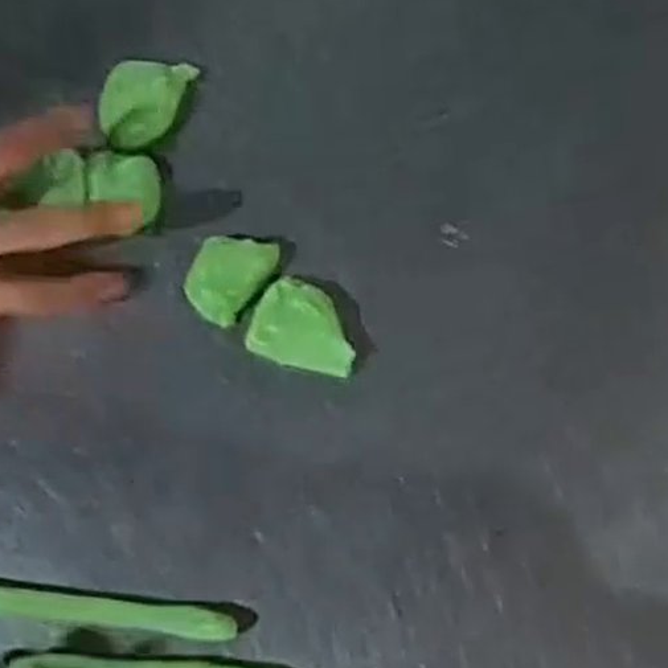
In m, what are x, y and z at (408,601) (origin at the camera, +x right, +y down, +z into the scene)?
(0.037, 0.132, 0.482)

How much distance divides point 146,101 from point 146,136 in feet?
0.064

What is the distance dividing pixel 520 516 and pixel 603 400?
0.073m

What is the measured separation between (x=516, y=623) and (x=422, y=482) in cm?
8.3

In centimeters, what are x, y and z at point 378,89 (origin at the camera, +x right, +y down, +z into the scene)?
(2.3, -12.8, 53.6)

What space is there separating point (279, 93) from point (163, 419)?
0.612ft

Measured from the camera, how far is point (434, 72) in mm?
533

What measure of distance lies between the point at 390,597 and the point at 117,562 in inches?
5.41

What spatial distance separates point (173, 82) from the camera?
0.538 meters

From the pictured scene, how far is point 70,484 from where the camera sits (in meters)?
0.492

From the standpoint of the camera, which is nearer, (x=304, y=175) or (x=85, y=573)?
(x=85, y=573)

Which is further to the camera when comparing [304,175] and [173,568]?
[304,175]

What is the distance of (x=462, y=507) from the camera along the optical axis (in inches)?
19.38

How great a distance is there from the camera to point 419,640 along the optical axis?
47.8 centimetres

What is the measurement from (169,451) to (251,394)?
0.167 feet

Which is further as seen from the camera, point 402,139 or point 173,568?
point 402,139

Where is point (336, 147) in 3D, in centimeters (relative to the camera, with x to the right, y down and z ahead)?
(0.1, -9.8, 53.6)

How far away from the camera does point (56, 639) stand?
464 mm

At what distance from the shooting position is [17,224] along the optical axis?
482 millimetres

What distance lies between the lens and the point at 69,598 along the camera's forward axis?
47.5 centimetres

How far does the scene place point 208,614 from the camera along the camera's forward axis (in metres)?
0.474
